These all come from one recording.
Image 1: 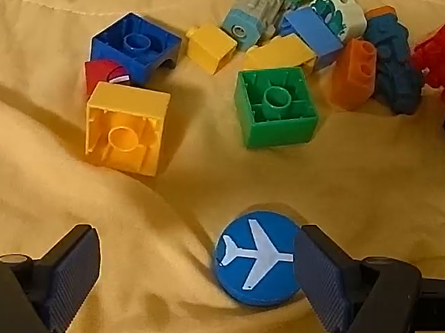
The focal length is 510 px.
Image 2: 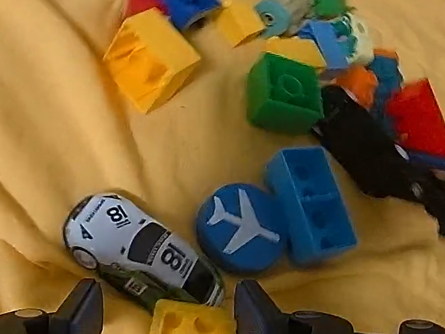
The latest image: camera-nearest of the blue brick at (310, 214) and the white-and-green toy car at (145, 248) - The white-and-green toy car
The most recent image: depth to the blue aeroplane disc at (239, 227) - 20.1 cm
